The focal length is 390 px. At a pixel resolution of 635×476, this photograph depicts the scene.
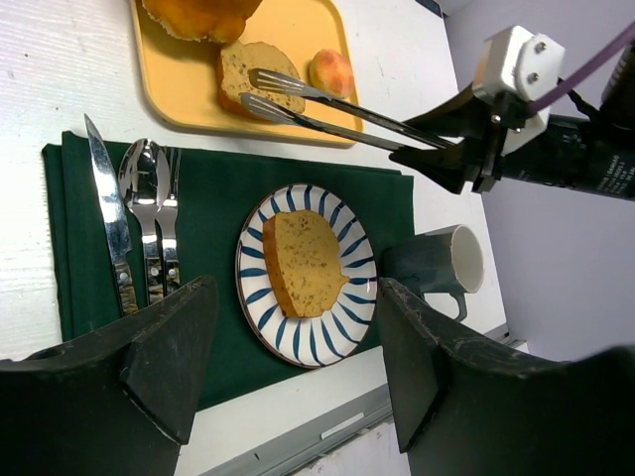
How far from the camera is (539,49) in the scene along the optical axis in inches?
9.30

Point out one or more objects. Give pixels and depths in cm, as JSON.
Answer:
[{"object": "plate", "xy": [258, 297], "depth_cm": 38.8}]

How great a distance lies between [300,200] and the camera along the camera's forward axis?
445 millimetres

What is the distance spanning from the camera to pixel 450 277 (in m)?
0.450

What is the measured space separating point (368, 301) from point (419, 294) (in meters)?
0.073

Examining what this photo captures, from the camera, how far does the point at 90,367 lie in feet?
0.210

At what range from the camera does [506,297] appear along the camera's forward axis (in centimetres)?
83.7

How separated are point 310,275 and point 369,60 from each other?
39.9 cm

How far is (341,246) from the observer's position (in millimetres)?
480

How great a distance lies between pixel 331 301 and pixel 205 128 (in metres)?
0.221

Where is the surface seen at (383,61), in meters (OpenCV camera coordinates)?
(0.123, -0.300, 0.647)

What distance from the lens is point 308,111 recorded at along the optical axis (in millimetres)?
499

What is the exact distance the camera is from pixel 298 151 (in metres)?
0.479

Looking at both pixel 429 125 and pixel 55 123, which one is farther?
pixel 429 125

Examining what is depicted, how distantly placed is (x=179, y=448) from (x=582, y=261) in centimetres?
83.4

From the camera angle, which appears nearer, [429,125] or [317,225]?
[429,125]

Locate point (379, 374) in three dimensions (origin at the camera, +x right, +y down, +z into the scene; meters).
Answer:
(0.091, 0.174, 0.511)

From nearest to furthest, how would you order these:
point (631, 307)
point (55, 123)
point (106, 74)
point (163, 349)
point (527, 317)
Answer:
1. point (163, 349)
2. point (55, 123)
3. point (106, 74)
4. point (631, 307)
5. point (527, 317)
